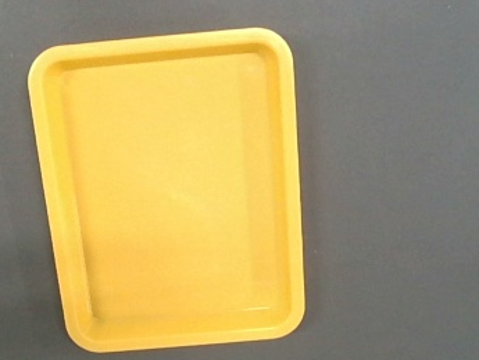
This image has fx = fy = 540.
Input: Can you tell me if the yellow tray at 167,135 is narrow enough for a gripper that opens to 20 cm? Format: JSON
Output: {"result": false}
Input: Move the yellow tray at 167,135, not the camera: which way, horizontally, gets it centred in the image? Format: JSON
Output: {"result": "right"}
